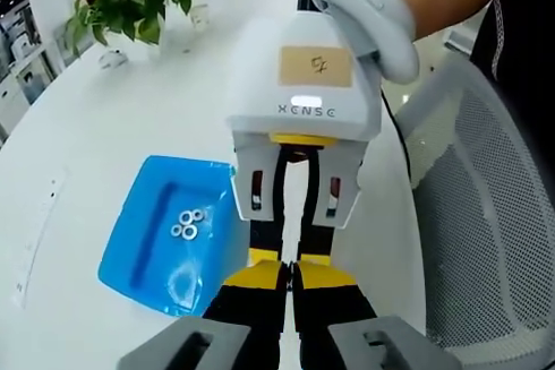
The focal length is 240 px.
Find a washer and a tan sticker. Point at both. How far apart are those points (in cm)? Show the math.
Washer: at (190, 231), depth: about 25.3 cm
Tan sticker: at (322, 67), depth: about 7.8 cm
Difference across the image: about 17.4 cm
Depth difference = 25.3 - 7.8 = 17.5 cm
Total distance = sqrt(difference across the image^2 + depth difference^2) = sqrt(17.4^2 + 17.5^2) = 24.7 cm
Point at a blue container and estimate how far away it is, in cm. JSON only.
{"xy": [171, 274], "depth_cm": 21.8}
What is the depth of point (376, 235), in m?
0.25
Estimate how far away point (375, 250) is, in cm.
24.1
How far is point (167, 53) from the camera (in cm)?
57.1
